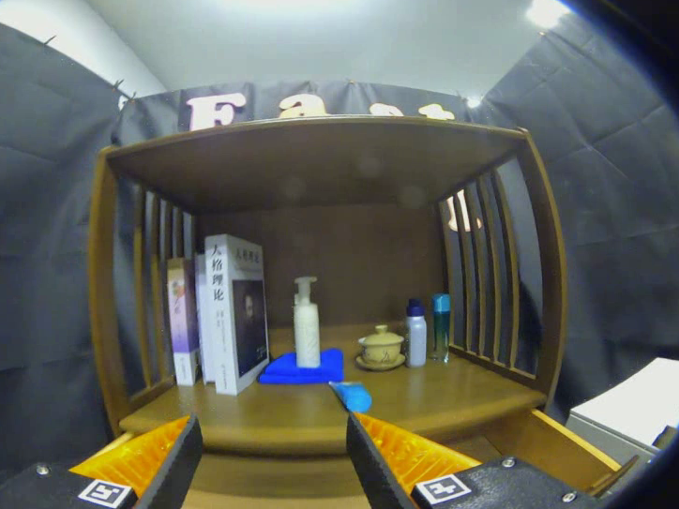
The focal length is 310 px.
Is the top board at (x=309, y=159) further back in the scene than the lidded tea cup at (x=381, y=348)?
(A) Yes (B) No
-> B
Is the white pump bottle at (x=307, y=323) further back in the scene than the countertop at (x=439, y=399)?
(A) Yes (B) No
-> A
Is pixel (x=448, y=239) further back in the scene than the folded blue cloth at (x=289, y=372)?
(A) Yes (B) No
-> A
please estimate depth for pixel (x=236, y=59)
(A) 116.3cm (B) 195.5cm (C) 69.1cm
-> B
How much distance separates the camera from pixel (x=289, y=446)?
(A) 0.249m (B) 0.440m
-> A
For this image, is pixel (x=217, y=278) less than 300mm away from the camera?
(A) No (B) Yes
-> A
